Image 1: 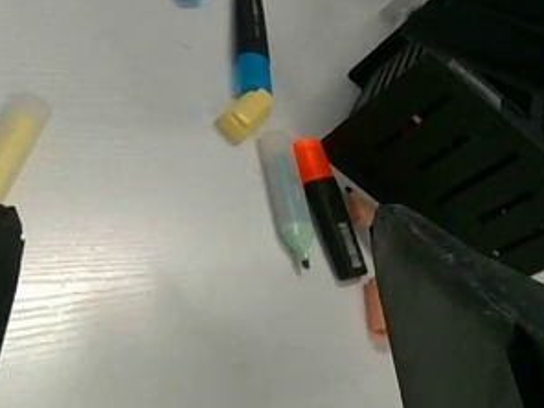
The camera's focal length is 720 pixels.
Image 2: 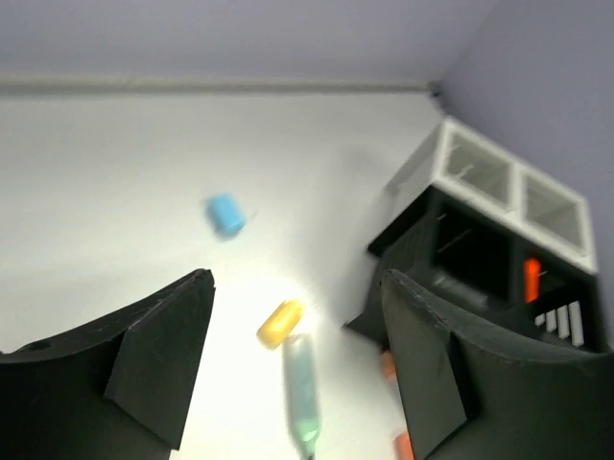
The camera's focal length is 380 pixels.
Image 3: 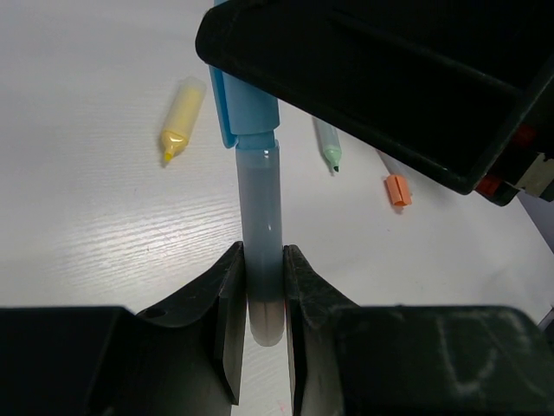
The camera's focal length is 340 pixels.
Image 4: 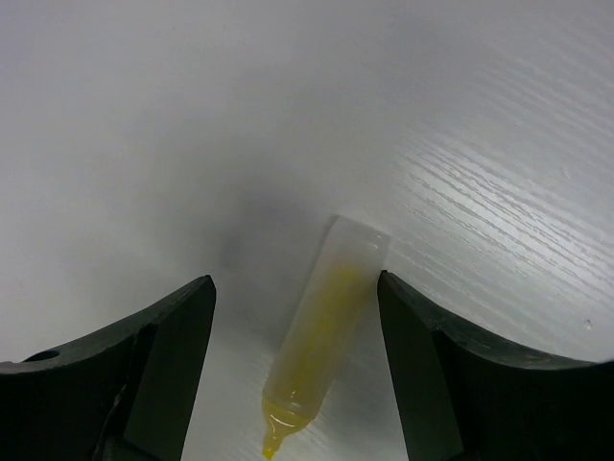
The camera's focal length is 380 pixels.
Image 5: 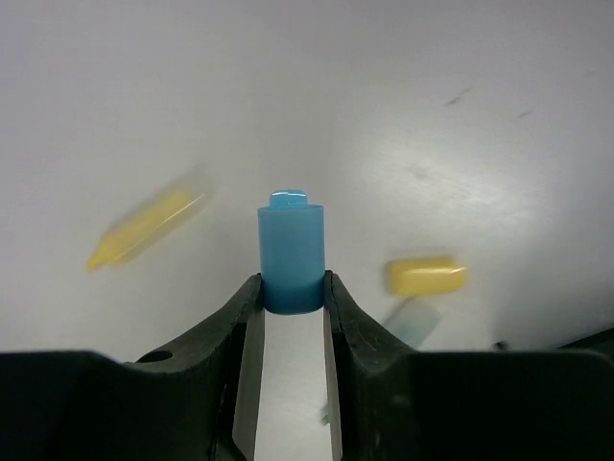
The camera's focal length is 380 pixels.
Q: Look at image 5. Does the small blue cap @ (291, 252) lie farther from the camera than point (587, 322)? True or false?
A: false
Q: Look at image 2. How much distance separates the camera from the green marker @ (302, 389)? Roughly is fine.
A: 13 inches
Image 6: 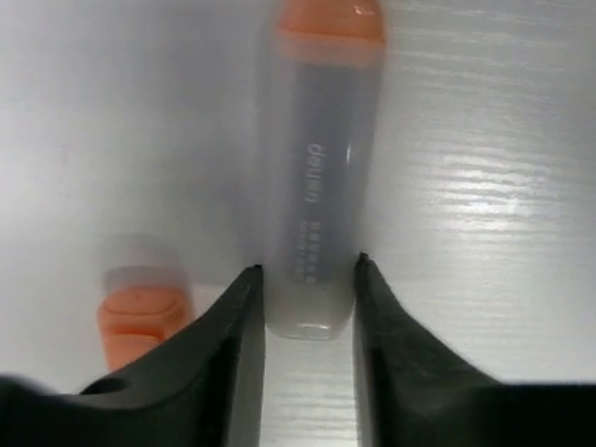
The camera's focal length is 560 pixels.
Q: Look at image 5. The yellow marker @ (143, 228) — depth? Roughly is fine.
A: 10 inches
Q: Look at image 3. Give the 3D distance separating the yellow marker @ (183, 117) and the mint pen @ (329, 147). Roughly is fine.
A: 7 inches
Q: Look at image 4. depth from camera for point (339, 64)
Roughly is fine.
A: 6 inches
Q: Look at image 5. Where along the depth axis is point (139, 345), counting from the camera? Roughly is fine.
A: 10 inches
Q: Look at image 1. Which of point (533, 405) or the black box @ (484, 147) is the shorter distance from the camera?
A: point (533, 405)
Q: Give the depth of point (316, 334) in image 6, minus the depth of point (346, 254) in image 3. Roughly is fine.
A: -8 inches
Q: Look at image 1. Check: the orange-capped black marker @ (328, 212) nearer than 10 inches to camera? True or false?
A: false
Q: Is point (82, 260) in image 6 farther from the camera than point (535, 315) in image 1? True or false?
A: true
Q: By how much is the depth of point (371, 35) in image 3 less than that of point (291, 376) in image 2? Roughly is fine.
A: 10 inches
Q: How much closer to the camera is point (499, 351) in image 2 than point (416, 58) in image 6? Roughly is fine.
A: 2 inches
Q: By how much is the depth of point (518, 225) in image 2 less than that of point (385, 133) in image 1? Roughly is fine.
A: 7 inches
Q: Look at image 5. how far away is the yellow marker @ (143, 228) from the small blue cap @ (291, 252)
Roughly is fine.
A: 6 inches
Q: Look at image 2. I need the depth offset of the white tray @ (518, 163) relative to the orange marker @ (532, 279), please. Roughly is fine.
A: 3 inches
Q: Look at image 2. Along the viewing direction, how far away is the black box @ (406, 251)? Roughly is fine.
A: 13 inches
